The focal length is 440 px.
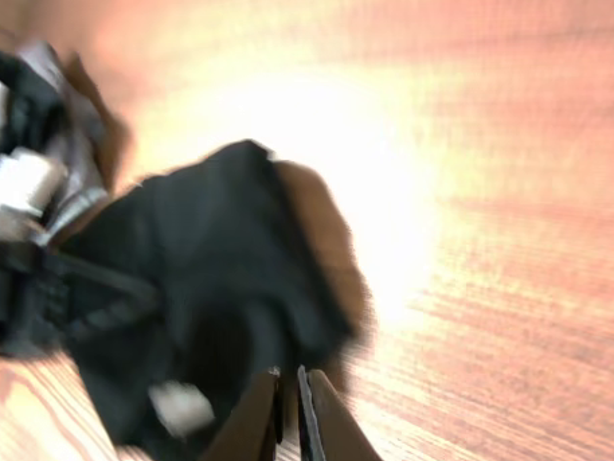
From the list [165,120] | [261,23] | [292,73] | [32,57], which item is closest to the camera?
[292,73]

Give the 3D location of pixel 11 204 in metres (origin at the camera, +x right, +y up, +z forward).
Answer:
(-0.197, 0.017, 0.280)

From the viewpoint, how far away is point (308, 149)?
34.0 cm

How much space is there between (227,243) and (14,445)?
0.417m

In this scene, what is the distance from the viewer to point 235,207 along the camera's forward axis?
31.1 cm

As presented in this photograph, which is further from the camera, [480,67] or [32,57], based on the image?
[32,57]

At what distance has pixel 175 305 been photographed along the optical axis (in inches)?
12.40

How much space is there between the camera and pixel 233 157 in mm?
327

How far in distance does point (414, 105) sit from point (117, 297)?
233mm

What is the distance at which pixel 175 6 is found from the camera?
48.6 cm

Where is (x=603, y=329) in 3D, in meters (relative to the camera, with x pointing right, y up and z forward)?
(0.145, -0.049, 0.218)

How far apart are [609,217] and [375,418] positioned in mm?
172

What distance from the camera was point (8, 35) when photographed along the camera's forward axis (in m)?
0.751

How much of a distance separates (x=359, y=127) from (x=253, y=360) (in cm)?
18.0

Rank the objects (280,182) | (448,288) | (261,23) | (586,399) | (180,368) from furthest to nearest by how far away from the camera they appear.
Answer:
(261,23) → (280,182) → (180,368) → (448,288) → (586,399)

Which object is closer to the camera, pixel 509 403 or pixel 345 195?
pixel 509 403

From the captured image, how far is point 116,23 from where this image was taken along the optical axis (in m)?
0.557

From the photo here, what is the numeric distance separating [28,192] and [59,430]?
0.977 ft

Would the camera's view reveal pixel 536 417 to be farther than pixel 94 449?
No

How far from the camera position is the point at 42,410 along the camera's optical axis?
1.564ft

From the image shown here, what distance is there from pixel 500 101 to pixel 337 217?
0.126 meters

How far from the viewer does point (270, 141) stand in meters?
0.364

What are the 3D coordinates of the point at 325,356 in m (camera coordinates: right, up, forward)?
(0.012, -0.083, 0.288)
